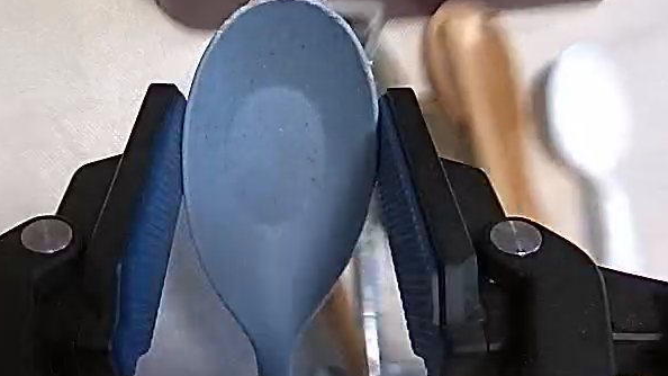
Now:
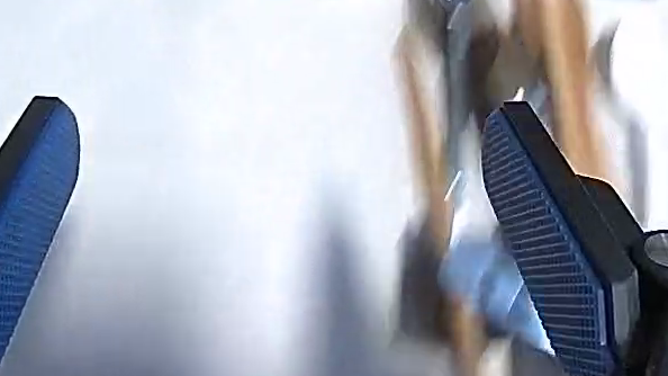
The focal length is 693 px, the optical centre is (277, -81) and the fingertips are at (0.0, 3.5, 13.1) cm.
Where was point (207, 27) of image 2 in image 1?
[54, 164]
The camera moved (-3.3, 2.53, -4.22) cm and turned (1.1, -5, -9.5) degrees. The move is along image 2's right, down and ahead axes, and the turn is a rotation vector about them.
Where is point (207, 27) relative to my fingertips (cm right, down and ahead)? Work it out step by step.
Match in image 1: (54, 164)
Lens distortion: too large to triangulate
Estimated depth ≈ 22.4 cm
Right of the camera = (x − centre x) × depth ÷ focal length = (207 − 277) × 22.4 ÷ 693 = -2.3 cm
Down from the camera = (y − centre y) × depth ÷ focal length = (27 − (-81)) × 22.4 ÷ 693 = 3.5 cm
Offset = (right, down, depth) − fingertips = (-2.3, 3.5, 22.4) − (0.0, 3.5, 13.1) = (-2.3, 0.0, 9.3) cm
Is that point where the fingertips would close? no
